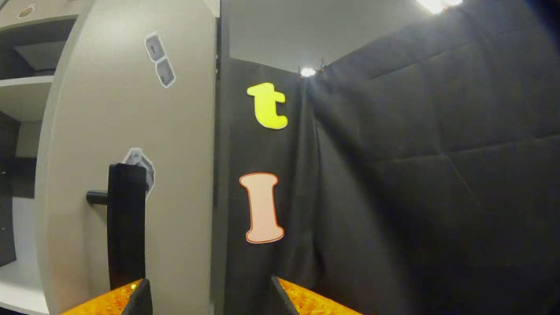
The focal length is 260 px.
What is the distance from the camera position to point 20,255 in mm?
328

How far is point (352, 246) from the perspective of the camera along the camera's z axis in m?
0.904

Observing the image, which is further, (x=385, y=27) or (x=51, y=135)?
(x=385, y=27)

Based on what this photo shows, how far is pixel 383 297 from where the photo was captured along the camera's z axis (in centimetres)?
73.6

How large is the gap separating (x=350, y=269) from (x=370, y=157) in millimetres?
491

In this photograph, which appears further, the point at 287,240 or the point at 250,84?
the point at 250,84

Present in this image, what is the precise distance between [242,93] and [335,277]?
0.971 meters

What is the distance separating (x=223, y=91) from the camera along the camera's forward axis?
37.1 cm

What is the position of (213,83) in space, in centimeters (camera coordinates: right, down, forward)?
(-9.8, -13.2, 36.5)

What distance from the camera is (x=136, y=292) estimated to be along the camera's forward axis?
106 millimetres

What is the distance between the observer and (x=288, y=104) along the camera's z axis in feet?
3.993

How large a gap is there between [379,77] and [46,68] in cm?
119.7

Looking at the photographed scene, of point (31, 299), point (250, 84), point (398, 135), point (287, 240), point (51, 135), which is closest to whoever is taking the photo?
point (51, 135)

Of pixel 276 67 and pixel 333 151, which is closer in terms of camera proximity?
pixel 333 151

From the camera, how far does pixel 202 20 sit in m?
0.346

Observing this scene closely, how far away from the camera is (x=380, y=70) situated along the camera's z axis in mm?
949

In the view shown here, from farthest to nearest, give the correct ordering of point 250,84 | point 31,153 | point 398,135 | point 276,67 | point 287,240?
point 276,67 > point 250,84 > point 287,240 > point 398,135 > point 31,153

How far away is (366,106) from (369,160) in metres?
0.251

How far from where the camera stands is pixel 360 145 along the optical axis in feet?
3.232

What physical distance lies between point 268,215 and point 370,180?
1.397 feet

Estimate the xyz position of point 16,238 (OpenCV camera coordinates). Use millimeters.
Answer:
(-659, 234, 335)

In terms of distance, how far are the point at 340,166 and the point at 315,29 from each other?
2.946 ft

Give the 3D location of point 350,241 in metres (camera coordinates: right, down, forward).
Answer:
(0.299, 0.358, 0.914)
